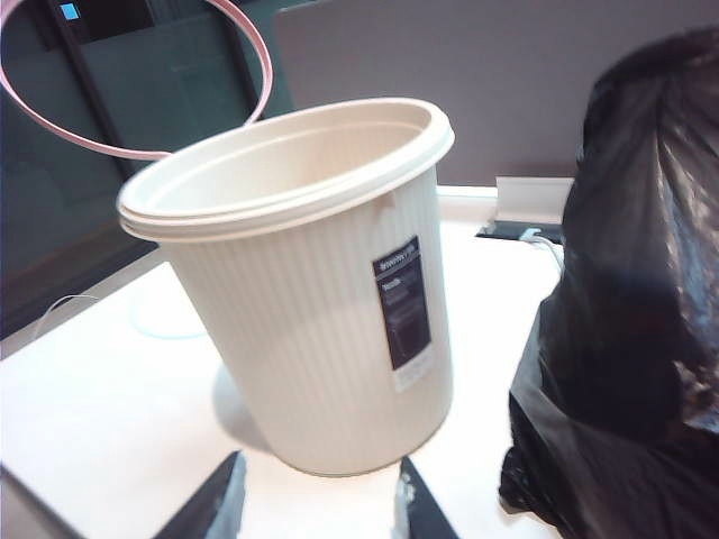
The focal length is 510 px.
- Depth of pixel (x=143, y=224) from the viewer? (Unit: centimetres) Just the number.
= 31.0
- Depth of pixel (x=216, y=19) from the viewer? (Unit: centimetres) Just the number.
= 330.7
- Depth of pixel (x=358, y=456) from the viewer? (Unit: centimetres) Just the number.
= 41.2
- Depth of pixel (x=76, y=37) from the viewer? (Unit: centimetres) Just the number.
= 267.2
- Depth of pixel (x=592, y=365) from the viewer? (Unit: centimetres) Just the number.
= 29.7
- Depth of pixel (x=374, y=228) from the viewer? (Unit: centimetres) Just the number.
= 31.6
